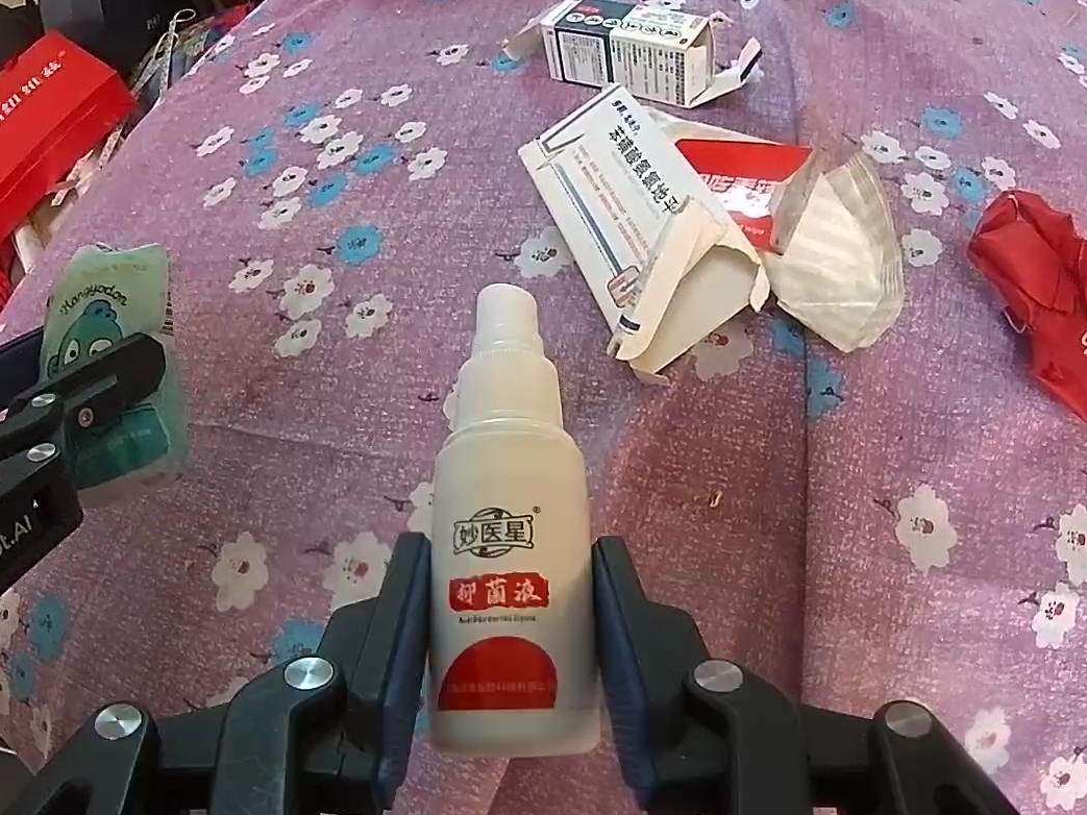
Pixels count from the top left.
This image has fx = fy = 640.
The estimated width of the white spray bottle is 2.8 centimetres.
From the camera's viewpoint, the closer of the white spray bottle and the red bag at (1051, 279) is the white spray bottle.
